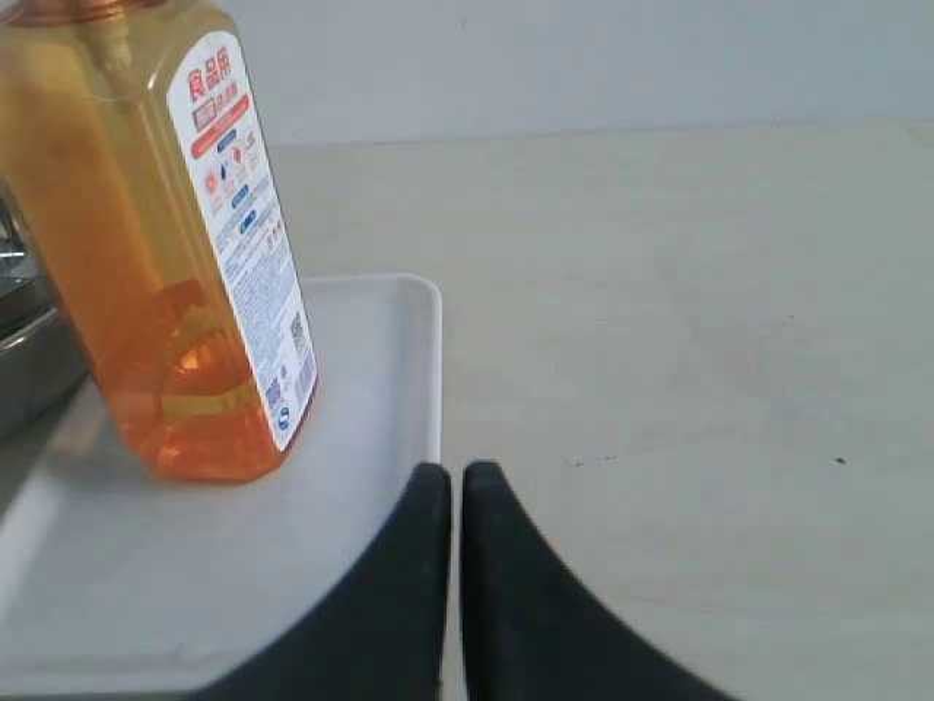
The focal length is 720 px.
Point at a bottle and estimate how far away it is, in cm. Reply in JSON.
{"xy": [137, 175], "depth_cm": 25.6}
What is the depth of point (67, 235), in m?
0.272
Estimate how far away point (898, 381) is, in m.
0.389
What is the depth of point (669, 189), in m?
0.589
